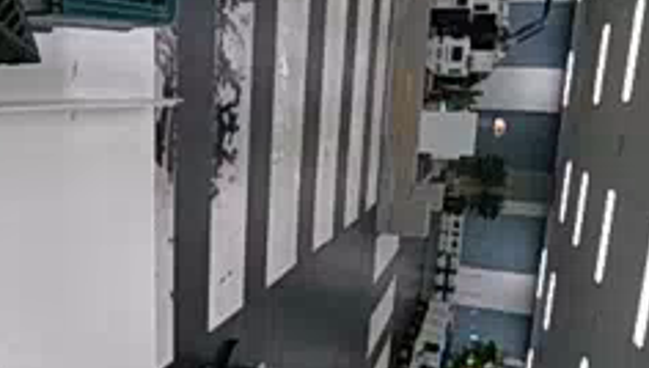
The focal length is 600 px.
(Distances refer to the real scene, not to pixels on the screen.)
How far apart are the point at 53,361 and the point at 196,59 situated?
6.368ft

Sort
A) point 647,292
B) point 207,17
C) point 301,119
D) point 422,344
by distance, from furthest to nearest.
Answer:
1. point 422,344
2. point 647,292
3. point 301,119
4. point 207,17

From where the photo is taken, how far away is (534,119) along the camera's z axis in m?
14.336

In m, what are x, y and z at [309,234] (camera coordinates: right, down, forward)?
(-0.116, 0.352, 4.095)

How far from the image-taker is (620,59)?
8.835m

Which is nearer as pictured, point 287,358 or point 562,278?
point 287,358

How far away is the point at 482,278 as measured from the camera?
48.992 ft

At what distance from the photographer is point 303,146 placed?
149.81 inches

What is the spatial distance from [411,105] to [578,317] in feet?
14.512

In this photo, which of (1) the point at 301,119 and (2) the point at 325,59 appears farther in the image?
(2) the point at 325,59

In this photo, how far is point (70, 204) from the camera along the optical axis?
52.1 centimetres

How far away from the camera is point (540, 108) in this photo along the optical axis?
14293mm

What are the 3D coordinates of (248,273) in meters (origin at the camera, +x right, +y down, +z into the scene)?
(-0.401, 0.469, 3.078)

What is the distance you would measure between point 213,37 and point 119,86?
1.941m

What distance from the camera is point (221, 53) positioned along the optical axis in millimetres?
2536

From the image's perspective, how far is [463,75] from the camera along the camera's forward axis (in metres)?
9.232

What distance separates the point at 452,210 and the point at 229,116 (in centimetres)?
1286.1

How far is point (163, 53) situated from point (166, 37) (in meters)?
0.059

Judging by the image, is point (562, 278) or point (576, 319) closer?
point (576, 319)

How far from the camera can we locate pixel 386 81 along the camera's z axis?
6380 millimetres

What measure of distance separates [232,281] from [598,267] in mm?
7017

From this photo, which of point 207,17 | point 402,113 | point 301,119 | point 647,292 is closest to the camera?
point 207,17

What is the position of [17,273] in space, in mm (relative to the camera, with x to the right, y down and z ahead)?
(-254, 74, 463)
